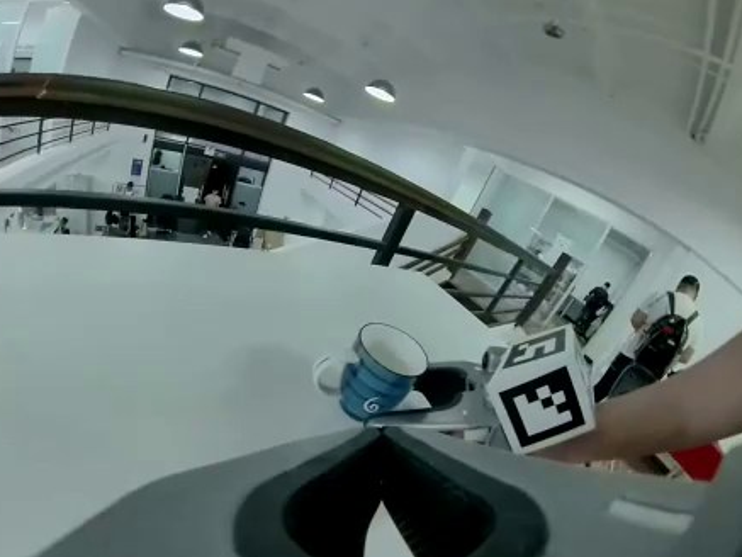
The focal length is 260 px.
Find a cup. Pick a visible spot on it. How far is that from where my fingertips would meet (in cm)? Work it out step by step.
Where the fingertips would meet: at (399, 425), depth: about 11.0 cm
Cup: at (372, 376), depth: about 23.6 cm
Ahead = object depth - fingertip depth = 23.6 - 11.0 = 12.6 cm
Right of the fingertips: about -1.7 cm
Down from the fingertips: about 1.1 cm
Distance = sqrt(ahead^2 + right^2 + down^2) = sqrt(12.6^2 + (-1.7)^2 + 1.1^2) = 12.8 cm
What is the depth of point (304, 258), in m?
0.582
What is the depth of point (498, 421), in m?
0.198
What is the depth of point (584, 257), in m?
4.207
